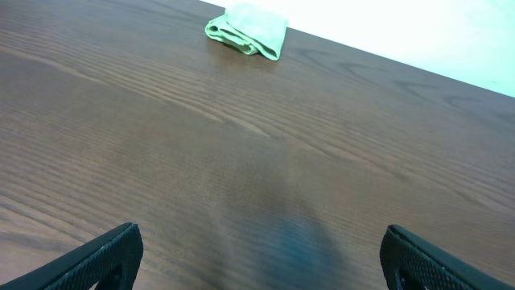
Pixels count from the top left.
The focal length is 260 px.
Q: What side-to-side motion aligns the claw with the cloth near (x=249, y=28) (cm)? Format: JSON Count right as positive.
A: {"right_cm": -1.7}
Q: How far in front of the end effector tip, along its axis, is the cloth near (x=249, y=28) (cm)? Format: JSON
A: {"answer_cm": 40.9}
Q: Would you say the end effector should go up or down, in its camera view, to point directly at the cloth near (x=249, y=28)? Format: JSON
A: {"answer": "up"}
